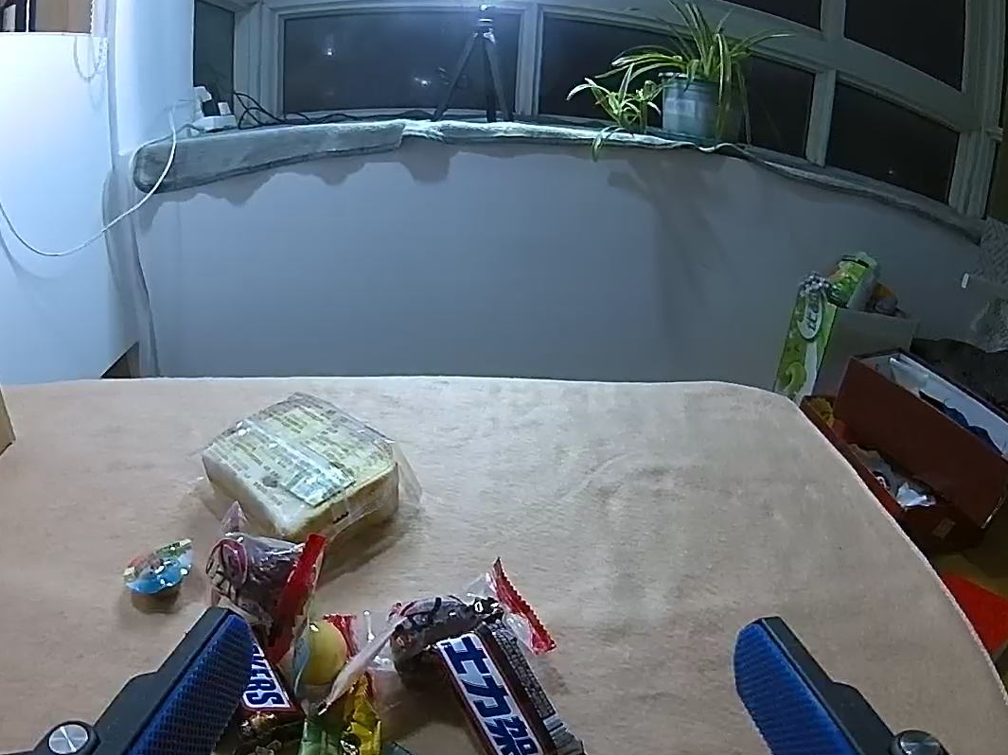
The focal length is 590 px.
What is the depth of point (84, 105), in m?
0.565
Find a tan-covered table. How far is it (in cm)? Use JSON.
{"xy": [675, 516], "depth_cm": 33.8}
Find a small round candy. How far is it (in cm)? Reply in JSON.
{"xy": [160, 574], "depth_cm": 25.1}
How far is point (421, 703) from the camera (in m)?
0.226
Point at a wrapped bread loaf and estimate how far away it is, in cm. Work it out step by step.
Pixel: (306, 469)
Edges: (240, 506), (384, 436)
Apparent size = √((384 - 240)² + (506 - 436)²) = 160 px
True size ≈ 9.0 cm
Depth = focal length × true size / apparent size = 590 × 9.0 / 160 = 33.2 cm
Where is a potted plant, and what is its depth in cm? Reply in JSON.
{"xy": [685, 90], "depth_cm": 71.3}
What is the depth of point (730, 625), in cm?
26.4
